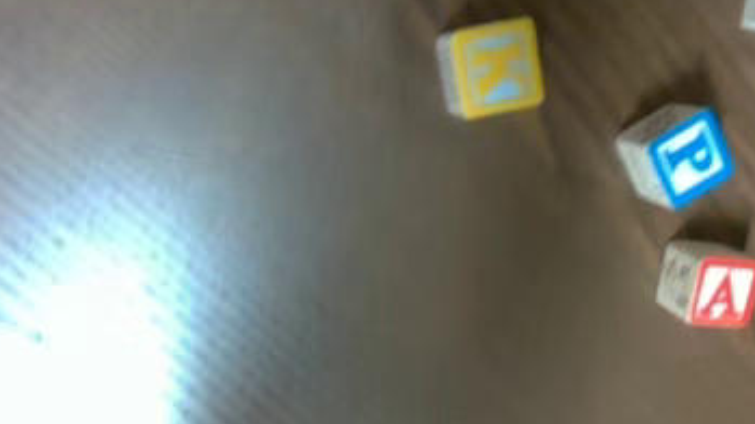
(1) Teleop here, how wide is the yellow cube near (489, 53) so I can set the jaws?
Solution: About 3.5 cm.
(2) open gripper how much for the blue-faced cube near (671, 148)?
Solution: About 4.0 cm.
